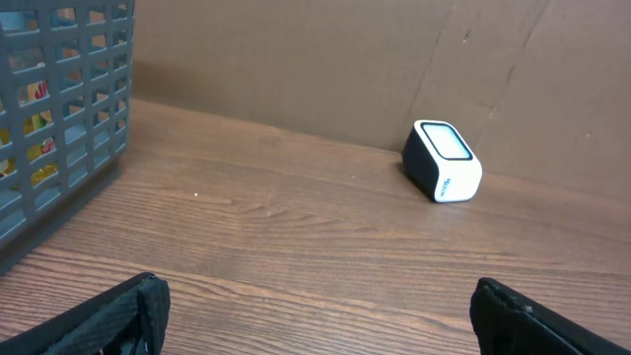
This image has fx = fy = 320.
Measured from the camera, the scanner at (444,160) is 0.477m away.
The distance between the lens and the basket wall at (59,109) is 0.249m.
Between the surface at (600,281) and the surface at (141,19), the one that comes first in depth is the surface at (600,281).
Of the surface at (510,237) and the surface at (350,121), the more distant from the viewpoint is the surface at (350,121).
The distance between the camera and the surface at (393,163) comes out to 0.586m.
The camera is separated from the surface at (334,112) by 0.612m.
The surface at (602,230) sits 0.528m from the camera.
